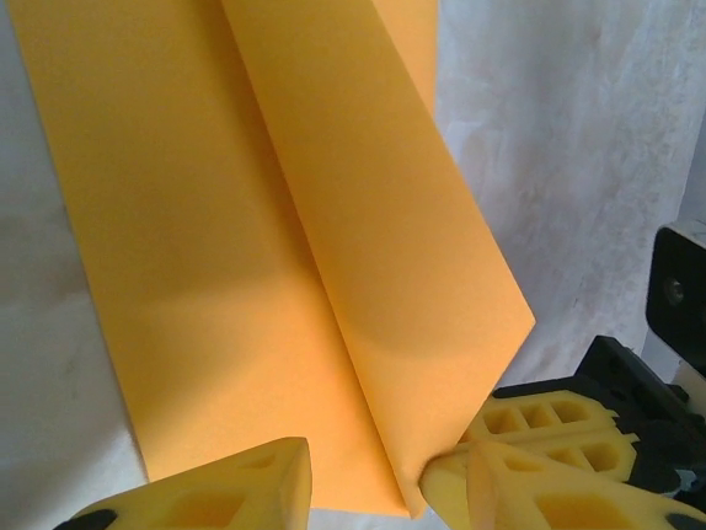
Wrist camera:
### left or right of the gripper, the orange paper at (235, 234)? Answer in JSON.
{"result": "left"}

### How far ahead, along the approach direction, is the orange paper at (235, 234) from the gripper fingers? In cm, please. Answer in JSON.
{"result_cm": 2.6}

